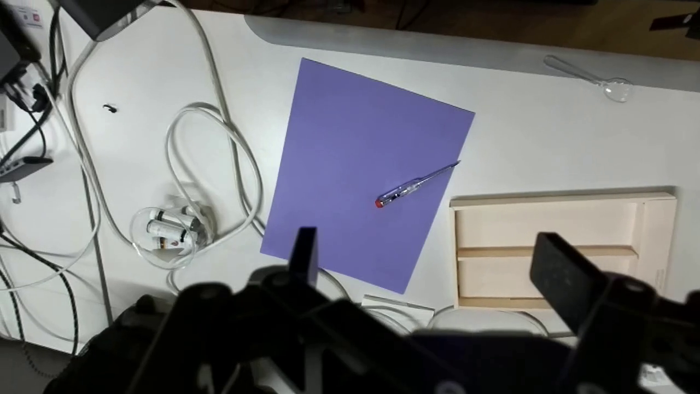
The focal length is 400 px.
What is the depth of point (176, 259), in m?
0.741
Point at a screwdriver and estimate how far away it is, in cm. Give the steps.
Location: (406, 189)
Endpoints: (375, 204), (459, 161)
Apparent size = √((459 − 375)² + (204 − 161)²) = 94 px
Actual size ≈ 14.1 cm
Distance from the camera = focal length × actual size ÷ apparent size = 400 × 14.1 ÷ 94 = 60.0 cm
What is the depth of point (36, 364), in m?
0.939
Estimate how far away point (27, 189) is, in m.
0.777
